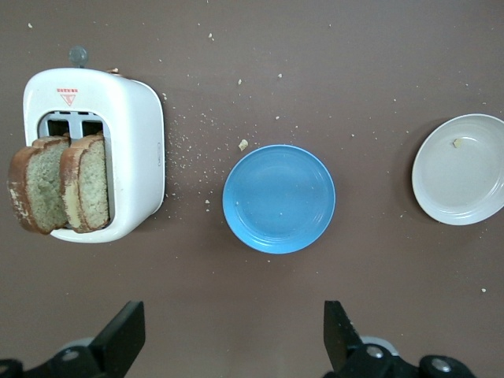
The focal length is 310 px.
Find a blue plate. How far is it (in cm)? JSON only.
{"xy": [279, 197], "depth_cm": 55.5}
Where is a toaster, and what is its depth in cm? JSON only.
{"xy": [81, 102], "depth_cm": 36.1}
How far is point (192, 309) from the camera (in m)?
0.609
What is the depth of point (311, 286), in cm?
60.3
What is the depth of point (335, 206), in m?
0.538
